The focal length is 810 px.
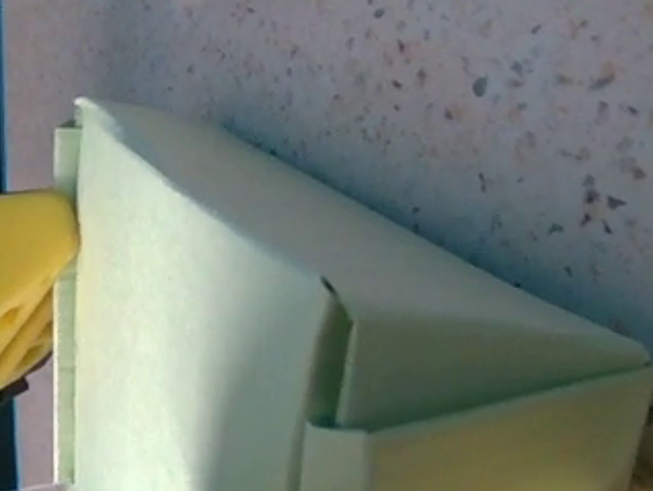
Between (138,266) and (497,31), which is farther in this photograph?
(138,266)

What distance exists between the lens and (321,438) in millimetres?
77

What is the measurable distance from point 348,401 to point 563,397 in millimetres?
25

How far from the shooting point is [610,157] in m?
0.103

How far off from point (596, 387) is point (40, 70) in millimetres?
409

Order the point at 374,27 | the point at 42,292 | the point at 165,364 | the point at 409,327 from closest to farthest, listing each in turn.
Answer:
the point at 409,327, the point at 165,364, the point at 374,27, the point at 42,292

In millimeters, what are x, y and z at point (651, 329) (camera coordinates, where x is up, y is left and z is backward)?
(-10, -40, -99)

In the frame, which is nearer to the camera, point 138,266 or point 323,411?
point 323,411

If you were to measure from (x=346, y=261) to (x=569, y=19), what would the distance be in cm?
4.7

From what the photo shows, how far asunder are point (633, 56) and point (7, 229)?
14.7 cm

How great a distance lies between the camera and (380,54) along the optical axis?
147mm

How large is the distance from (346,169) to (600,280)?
6.7 centimetres

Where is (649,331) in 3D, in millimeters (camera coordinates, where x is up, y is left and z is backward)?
(-11, -40, -99)

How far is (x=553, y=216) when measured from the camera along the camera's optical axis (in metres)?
0.112

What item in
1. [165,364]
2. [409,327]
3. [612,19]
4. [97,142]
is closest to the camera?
[409,327]

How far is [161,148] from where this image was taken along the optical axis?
148mm

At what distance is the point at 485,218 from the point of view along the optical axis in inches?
4.91

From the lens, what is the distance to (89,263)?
18.6cm

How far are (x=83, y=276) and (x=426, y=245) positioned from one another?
0.350ft

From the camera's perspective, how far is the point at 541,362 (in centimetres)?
8.5

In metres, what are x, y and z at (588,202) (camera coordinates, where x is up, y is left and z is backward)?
(0.006, -0.035, -0.106)

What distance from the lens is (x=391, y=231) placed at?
0.123 metres

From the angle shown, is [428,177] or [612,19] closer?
[612,19]
